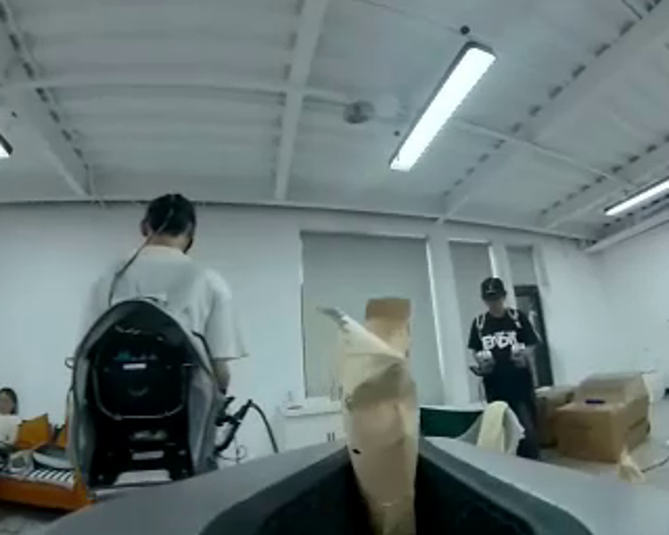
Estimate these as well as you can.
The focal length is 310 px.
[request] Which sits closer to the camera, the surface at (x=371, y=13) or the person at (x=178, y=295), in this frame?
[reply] The person at (x=178, y=295).
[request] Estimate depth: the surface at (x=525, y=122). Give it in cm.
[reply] 215.4 centimetres.
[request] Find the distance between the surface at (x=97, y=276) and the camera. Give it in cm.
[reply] 255.6 centimetres.
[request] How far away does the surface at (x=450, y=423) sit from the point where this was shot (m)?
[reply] 2.233 metres.
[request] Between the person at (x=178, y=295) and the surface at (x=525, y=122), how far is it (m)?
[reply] 2.673 metres.
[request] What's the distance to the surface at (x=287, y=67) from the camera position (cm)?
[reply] 179.3 centimetres.
